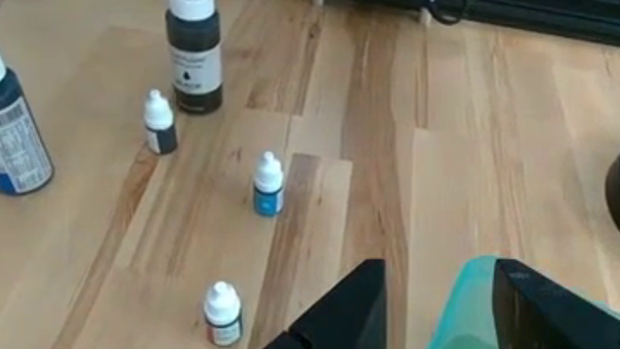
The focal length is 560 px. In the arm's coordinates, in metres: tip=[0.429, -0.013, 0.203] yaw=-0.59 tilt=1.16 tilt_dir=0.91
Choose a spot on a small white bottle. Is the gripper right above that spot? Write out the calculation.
Small white bottle: pixel (223, 303)
Where the gripper would land: below the image
Offset right in the image ~ -0.072 m
Offset up in the image ~ 0.095 m
Image right, in the arm's axes = (cos(yaw), sin(yaw)) = (cos(-0.59), sin(-0.59)) = (0.831, -0.556)
Image up, in the arm's axes = (-sin(yaw), cos(yaw)) = (0.556, 0.831)
Move = offset right * image right + offset up * image up = -0.072 * (0.831, -0.556) + 0.095 * (0.556, 0.831) = (-0.007, 0.119) m
Target = tip + move = (0.429, -0.013) + (-0.007, 0.119) = (0.422, 0.106) m
Distance to move = sqrt((-0.007)**2 + 0.119**2) = 0.119 m
Lined up (within 0.02 m)? 0.119 >= 0.02, so no
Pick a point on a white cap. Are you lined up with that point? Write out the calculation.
White cap: pixel (159, 113)
Where the gripper would land: below the image
Offset right in the image ~ -0.141 m
Offset up in the image ~ 0.229 m
Image right, in the arm's axes = (cos(yaw), sin(yaw)) = (cos(-0.59), sin(-0.59)) = (0.831, -0.556)
Image up, in the arm's axes = (-sin(yaw), cos(yaw)) = (0.556, 0.831)
Move = offset right * image right + offset up * image up = -0.141 * (0.831, -0.556) + 0.229 * (0.556, 0.831) = (0.010, 0.269) m
Target = tip + move = (0.429, -0.013) + (0.010, 0.269) = (0.439, 0.256) m
Distance to move = sqrt(0.010**2 + 0.269**2) = 0.269 m
Lined up (within 0.02 m)? 0.269 >= 0.02, so no
